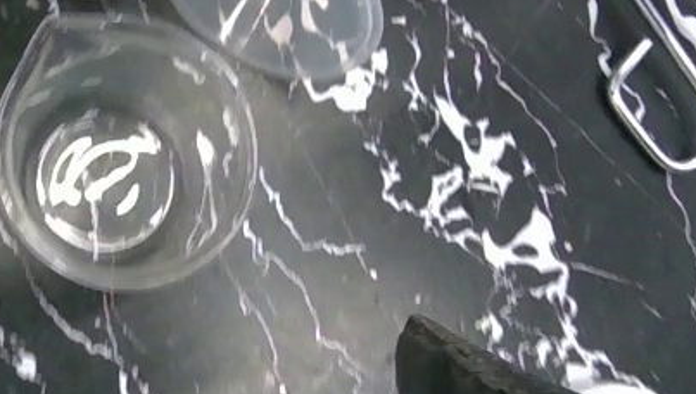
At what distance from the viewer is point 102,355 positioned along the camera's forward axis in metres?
0.214

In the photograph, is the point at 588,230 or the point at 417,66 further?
the point at 588,230

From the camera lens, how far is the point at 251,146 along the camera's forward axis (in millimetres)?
236

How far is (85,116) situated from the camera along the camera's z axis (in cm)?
21.6

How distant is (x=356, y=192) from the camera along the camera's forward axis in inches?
9.80

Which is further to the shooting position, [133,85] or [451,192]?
[451,192]

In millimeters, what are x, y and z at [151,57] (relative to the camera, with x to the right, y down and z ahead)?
(-60, -43, 225)

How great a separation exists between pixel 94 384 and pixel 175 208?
0.194ft

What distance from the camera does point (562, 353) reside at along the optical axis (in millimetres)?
275

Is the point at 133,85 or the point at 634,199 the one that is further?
the point at 634,199

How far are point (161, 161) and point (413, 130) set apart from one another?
0.085 metres

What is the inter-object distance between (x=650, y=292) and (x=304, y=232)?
13.1 centimetres

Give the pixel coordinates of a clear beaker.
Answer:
(123,175)

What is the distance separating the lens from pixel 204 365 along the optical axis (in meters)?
0.226

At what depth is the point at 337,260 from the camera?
0.804 feet

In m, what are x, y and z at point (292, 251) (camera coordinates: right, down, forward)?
(-0.018, 0.017, 0.239)

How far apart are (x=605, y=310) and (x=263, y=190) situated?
0.131 metres

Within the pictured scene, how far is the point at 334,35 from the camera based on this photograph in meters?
0.249
